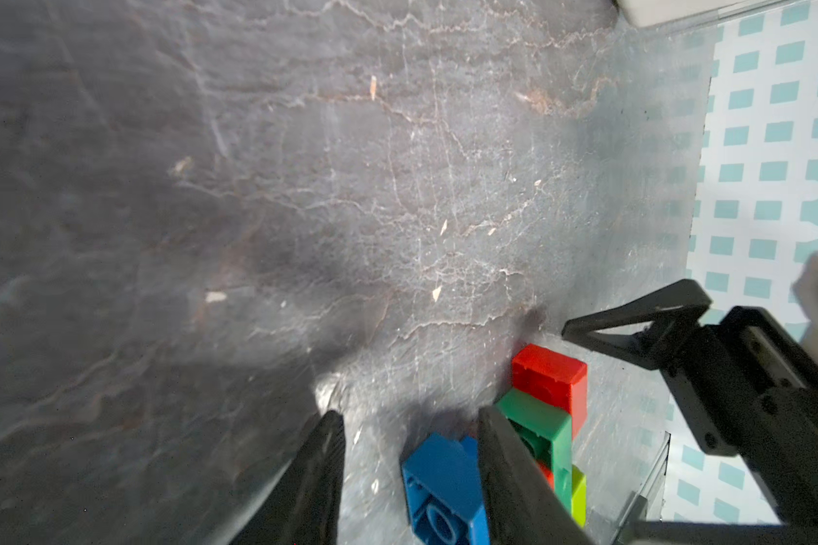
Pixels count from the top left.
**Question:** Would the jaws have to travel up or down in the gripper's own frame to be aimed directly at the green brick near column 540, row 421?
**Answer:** Down

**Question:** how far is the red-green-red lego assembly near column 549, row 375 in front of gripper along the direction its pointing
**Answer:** ~5.7cm

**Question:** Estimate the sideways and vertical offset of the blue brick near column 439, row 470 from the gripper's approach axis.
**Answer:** Right by 1.2cm and down by 3.8cm

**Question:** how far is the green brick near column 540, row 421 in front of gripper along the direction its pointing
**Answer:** ~4.2cm

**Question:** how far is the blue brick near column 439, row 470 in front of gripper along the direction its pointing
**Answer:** ~1.1cm

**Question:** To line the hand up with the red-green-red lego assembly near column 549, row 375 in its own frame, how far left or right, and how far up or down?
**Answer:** Right by 7.2cm and down by 4.2cm

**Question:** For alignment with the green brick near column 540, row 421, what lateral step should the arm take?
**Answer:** Right by 6.4cm

